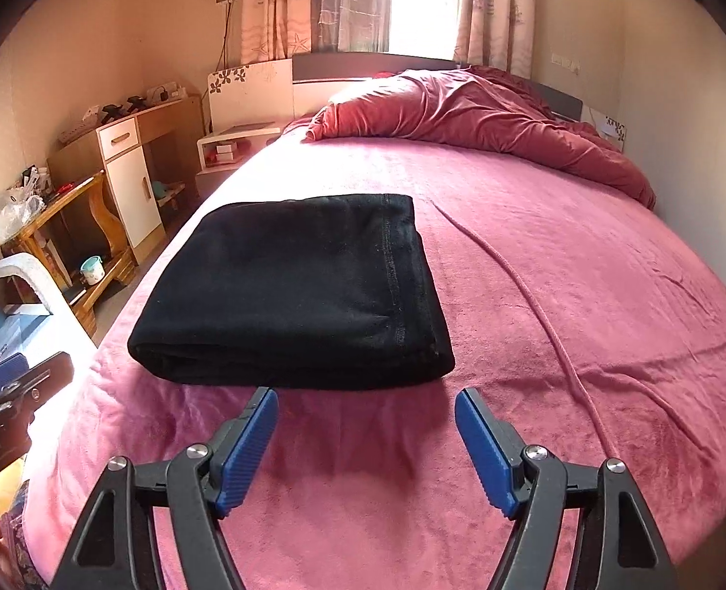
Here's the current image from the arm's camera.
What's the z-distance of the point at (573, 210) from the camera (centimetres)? 60.3 cm.
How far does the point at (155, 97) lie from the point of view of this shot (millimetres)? 1362 mm.
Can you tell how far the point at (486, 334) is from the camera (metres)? 0.287 m.
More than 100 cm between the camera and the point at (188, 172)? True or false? True.
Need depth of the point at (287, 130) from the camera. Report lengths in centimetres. 123.1 cm.
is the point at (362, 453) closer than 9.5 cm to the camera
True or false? False.
